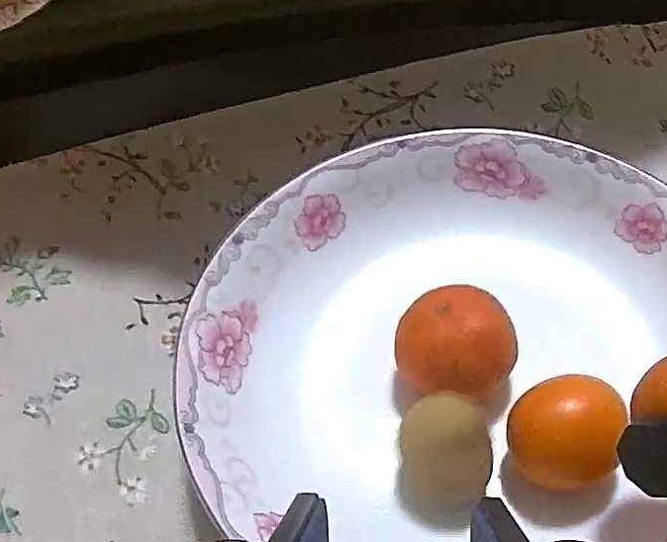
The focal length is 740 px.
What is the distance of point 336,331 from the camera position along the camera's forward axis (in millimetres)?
242

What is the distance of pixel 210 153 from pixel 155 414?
0.380 ft

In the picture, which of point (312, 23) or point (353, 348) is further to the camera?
point (312, 23)

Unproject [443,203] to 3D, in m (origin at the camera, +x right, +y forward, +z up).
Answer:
(0.039, 0.263, 0.025)

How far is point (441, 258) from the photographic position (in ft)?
0.840

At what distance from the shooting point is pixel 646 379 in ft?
0.530

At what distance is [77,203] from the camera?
0.988 feet

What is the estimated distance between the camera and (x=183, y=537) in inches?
8.15

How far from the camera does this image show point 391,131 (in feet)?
0.987

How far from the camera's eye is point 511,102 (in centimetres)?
29.9

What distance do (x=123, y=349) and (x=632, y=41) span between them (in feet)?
0.767

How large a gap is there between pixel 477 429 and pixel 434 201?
0.098 meters

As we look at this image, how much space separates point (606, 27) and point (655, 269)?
110 millimetres

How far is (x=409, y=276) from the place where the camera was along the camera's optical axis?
0.253 metres

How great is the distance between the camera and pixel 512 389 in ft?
0.730

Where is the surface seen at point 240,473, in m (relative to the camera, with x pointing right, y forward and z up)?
(-0.026, 0.194, -0.054)

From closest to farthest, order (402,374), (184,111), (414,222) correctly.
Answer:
(402,374) < (414,222) < (184,111)

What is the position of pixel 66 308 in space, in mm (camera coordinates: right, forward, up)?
(-102, 270, -13)

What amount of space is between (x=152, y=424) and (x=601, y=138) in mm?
212

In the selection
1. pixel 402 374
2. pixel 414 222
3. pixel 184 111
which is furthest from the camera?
pixel 184 111

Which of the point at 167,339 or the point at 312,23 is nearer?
the point at 167,339

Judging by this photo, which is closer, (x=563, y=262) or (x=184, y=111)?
(x=563, y=262)

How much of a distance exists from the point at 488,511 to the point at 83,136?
0.227m
